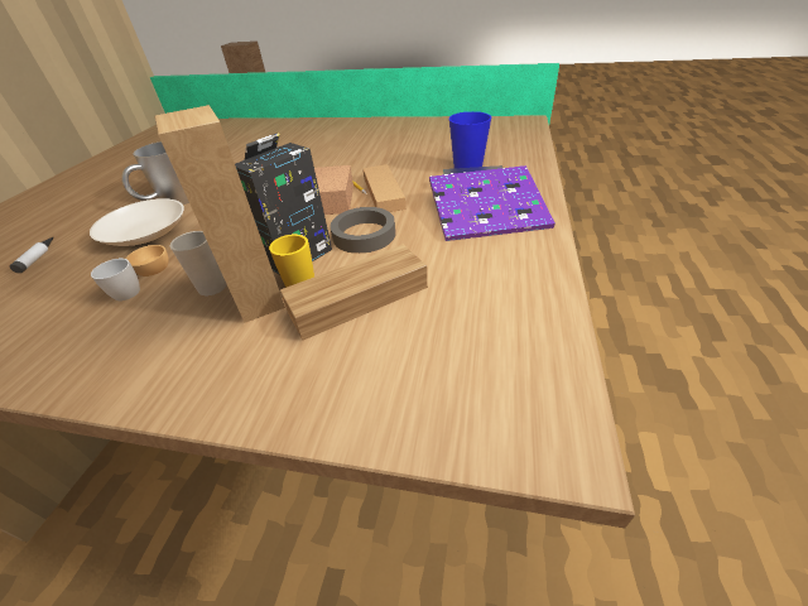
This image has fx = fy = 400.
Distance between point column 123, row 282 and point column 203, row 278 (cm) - 11.1 centimeters
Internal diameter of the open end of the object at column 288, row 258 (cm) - 4.2 centimeters
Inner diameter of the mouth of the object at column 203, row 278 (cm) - 4.3 centimeters
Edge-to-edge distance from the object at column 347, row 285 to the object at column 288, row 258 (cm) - 2.2 centimeters
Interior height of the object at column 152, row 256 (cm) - 1.8 centimeters
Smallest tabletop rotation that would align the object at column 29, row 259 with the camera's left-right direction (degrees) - 87 degrees
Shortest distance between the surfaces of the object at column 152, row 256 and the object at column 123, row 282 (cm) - 1.0 centimeters
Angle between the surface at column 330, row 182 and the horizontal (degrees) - 0 degrees
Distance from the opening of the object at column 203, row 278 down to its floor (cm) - 7.1 centimeters
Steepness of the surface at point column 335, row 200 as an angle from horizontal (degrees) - 90 degrees
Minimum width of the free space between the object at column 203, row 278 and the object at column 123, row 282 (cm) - 7.6 centimeters
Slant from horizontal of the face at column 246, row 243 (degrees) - 90 degrees
